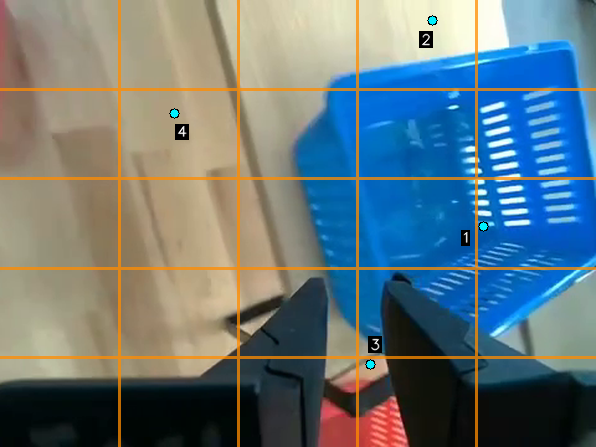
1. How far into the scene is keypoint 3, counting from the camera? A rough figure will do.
198 mm
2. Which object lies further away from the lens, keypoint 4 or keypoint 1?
keypoint 4
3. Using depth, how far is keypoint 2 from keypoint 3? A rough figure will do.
192 mm
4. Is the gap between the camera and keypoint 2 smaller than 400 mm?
yes
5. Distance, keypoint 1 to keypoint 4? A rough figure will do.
231 mm
